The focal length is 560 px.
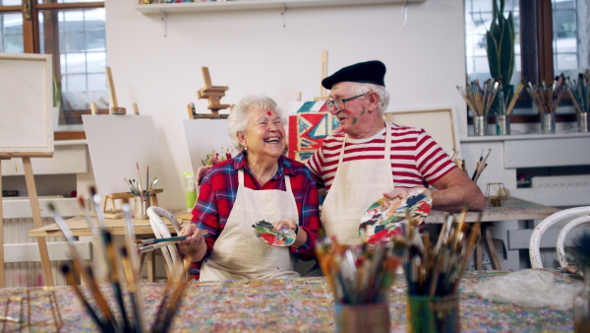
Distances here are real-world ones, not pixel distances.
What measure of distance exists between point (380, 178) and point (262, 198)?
507 mm

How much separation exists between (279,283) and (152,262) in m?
2.02

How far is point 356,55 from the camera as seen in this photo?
3670mm

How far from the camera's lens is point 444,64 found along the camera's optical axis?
363cm

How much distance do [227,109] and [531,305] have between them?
294cm

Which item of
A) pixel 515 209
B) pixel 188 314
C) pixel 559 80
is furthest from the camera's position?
pixel 559 80

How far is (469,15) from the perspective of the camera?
3785 mm

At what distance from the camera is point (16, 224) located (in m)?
3.84

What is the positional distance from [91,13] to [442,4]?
2361 mm

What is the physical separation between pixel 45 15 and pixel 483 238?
3249 millimetres

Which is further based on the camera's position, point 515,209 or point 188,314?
point 515,209

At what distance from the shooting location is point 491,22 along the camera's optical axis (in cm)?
374

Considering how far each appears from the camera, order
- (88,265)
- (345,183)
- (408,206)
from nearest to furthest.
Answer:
1. (88,265)
2. (408,206)
3. (345,183)

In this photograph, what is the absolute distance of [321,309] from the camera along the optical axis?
1.31 m

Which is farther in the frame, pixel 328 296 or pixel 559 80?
pixel 559 80

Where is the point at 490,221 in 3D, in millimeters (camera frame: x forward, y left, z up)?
(3051, -1057, -296)

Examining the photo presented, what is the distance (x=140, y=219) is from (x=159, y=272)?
2.71ft

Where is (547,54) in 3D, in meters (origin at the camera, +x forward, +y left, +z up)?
(3.72, -1.67, 0.74)

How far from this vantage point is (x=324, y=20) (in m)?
3.67

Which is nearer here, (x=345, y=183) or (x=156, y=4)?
(x=345, y=183)

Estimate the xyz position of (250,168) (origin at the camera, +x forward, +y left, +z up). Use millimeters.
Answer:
(2418, 192, -11)

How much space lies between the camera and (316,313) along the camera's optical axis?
128 cm

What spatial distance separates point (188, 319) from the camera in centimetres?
127
